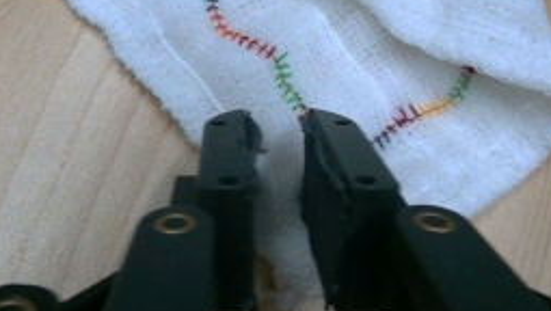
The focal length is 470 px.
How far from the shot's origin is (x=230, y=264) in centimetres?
7.8

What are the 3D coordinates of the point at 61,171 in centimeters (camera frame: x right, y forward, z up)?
(-5.0, 10.5, -0.4)

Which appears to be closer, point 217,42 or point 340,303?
point 340,303

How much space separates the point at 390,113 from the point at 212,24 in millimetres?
50

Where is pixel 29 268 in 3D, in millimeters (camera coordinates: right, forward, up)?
(-53, 96, -24)

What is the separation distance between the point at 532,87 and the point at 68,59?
116 mm

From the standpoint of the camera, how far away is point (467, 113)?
118 millimetres

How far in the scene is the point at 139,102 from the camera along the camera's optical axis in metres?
0.115

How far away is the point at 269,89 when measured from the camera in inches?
4.48

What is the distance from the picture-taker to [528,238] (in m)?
0.117

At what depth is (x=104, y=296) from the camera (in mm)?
67

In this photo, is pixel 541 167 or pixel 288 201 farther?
pixel 541 167

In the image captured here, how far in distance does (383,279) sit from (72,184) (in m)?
0.071

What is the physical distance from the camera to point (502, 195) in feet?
0.385

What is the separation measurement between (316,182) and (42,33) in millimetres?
83

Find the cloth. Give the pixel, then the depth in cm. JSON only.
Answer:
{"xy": [348, 3], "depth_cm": 12.8}

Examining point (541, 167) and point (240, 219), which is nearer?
point (240, 219)

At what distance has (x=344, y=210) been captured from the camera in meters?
0.078
